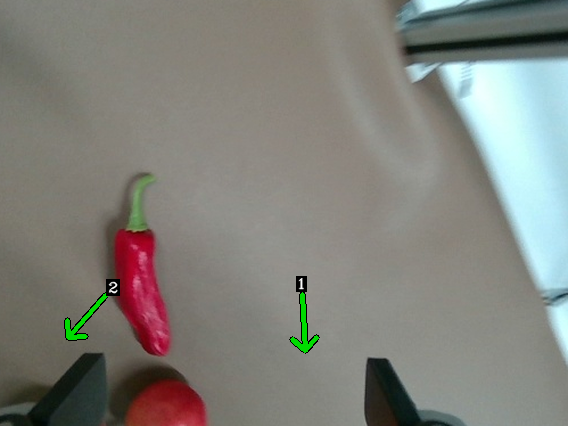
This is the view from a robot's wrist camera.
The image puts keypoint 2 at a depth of 400 millimeters.
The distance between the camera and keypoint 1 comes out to 521 millimeters.
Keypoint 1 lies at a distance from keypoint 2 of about 260 millimeters.
